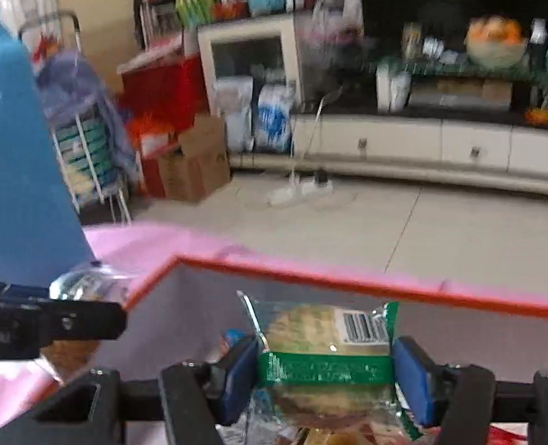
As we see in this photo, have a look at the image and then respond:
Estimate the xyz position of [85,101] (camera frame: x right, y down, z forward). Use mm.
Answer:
(-664, -421, 1318)

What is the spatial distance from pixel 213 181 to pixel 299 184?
1.189ft

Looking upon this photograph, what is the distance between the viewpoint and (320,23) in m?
1.500

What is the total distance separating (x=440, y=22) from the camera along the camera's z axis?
1.363 meters

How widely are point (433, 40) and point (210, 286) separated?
138.1 centimetres

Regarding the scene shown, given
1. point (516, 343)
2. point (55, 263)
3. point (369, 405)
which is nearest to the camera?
point (369, 405)

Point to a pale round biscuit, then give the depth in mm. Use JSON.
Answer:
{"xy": [324, 348], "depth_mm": 121}

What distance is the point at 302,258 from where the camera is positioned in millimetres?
1207

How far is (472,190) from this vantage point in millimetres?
1362

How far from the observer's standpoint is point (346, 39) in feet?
4.861

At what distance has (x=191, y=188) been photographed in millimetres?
1588

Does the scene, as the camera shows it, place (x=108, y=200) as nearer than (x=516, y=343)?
No

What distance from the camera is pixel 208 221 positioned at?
4.842ft

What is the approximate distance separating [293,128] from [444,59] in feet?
1.992

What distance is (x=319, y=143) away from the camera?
60.52 inches

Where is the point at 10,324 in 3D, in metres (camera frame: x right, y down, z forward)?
(-0.092, 0.033, 0.122)

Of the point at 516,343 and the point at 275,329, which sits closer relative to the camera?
the point at 275,329

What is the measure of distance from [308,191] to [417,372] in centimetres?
142.3
